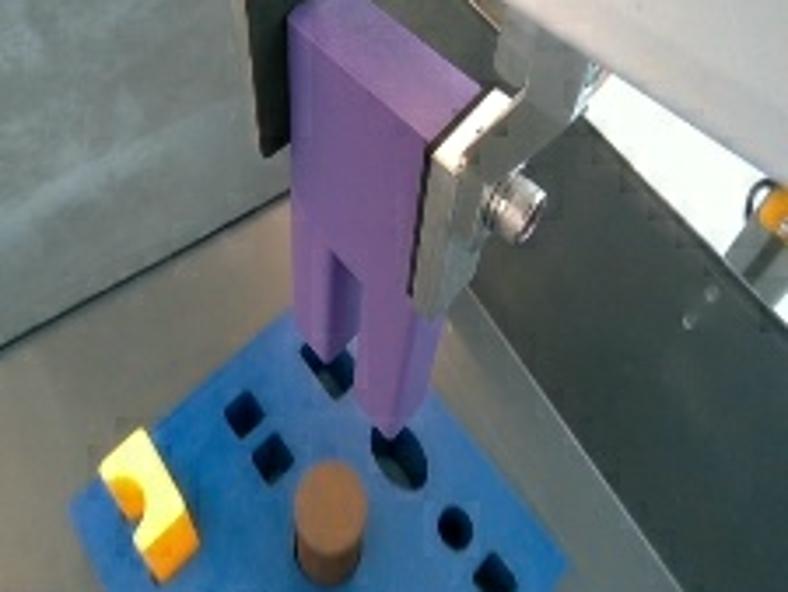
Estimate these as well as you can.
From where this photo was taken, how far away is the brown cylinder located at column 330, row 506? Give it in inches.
Roughly 12.0 in from the viewpoint.

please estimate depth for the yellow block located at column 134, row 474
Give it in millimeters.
Roughly 309 mm from the viewpoint.

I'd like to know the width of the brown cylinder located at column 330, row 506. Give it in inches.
Something like 1.4 in.

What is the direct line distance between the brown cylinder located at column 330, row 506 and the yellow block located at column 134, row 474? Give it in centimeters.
About 11.2 cm, straight-line.

